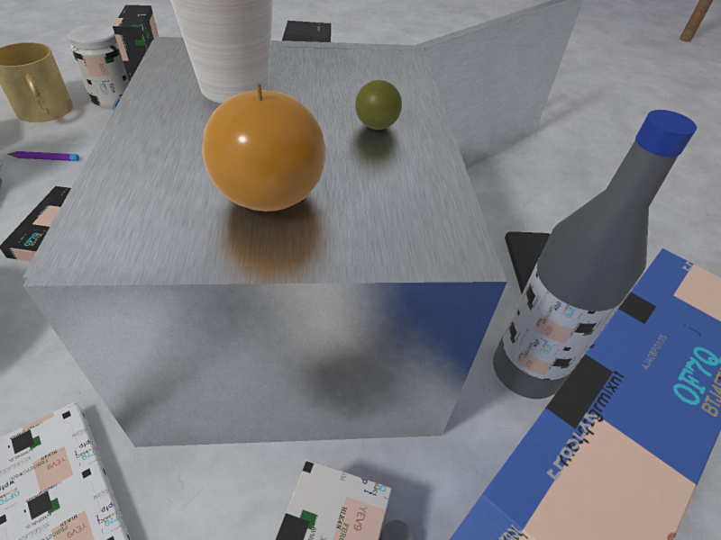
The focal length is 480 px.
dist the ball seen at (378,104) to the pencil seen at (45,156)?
Around 596 mm.

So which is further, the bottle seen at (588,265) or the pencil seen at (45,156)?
I think the pencil.

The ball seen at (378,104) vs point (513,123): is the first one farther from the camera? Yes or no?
no

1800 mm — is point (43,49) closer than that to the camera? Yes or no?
yes

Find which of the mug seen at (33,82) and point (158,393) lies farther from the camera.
The mug seen at (33,82) is farther.

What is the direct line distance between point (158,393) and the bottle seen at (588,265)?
Estimated: 350 mm.

